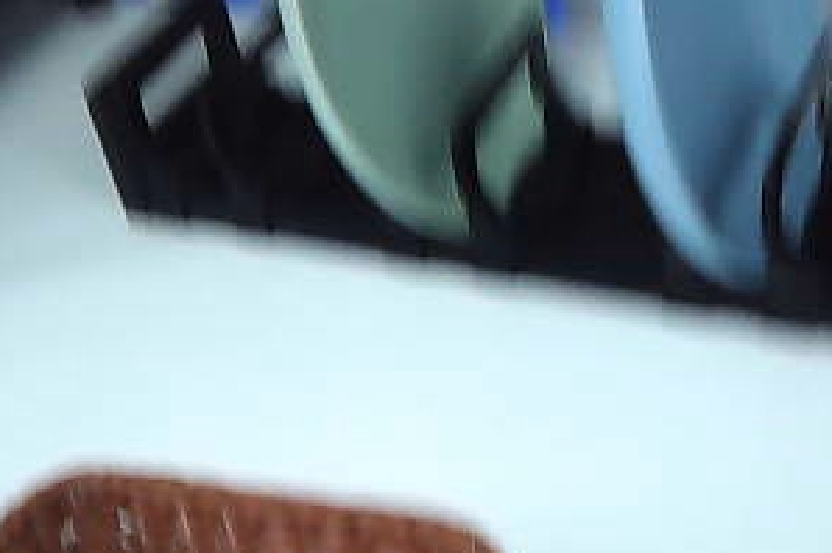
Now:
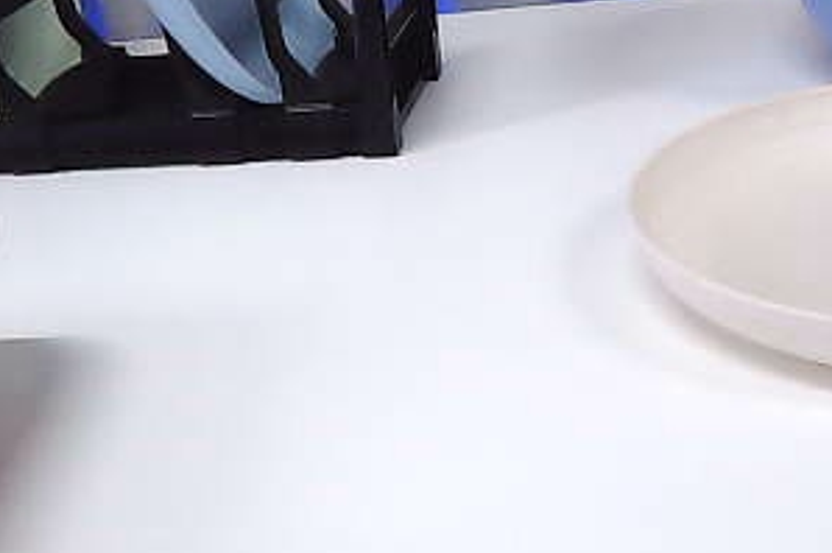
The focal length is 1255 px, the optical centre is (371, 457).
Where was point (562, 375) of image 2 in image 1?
out of view
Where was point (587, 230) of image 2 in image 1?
out of view
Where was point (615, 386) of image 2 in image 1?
out of view
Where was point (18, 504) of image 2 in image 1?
out of view
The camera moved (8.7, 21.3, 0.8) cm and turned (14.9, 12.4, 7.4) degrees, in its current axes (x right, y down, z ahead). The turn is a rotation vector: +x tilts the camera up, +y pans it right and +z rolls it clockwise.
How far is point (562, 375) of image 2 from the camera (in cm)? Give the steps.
Match in image 1: out of view, so can't triangulate
Depth by eye ~ 38.9 cm
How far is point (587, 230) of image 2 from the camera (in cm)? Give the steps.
Match in image 1: out of view, so can't triangulate
Depth by eye ~ 47.1 cm
